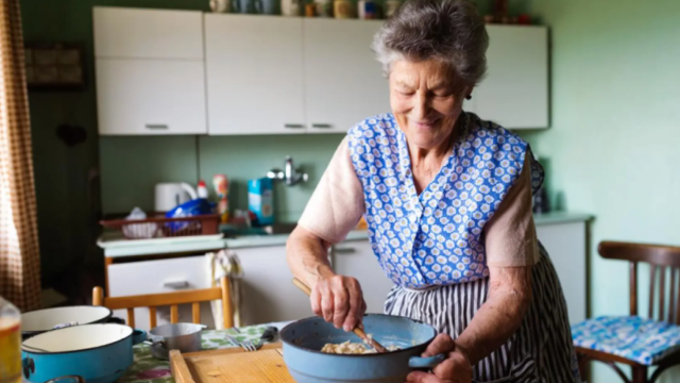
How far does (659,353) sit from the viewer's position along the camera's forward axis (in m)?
2.33

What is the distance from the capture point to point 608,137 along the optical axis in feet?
10.5

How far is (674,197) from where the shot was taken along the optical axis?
2850mm

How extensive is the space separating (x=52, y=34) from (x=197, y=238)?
4.21 ft

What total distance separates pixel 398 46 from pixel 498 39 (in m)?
2.54

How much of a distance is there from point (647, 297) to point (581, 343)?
700 millimetres

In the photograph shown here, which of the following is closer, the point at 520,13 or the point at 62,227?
the point at 62,227

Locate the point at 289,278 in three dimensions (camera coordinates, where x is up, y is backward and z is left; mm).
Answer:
(-397, -2887, 231)

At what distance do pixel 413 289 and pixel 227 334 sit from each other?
19.1 inches

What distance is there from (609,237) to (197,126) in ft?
7.07

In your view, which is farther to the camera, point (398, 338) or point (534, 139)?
point (534, 139)

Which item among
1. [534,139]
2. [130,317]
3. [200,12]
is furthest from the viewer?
[534,139]

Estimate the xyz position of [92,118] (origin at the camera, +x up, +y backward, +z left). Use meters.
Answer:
(0.37, -3.17, 1.24)

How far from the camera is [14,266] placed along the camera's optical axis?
2.48 meters

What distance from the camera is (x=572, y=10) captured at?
3430 millimetres

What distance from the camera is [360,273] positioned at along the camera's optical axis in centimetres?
301

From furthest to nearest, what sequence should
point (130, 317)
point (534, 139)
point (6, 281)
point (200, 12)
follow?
1. point (534, 139)
2. point (200, 12)
3. point (6, 281)
4. point (130, 317)

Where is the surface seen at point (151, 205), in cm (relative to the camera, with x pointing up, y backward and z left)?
(-7, -328, 98)

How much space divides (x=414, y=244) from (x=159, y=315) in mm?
1695

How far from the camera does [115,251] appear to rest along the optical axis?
268cm

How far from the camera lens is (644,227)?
2998 mm

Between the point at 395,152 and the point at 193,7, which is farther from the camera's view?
the point at 193,7

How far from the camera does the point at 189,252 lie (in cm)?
285
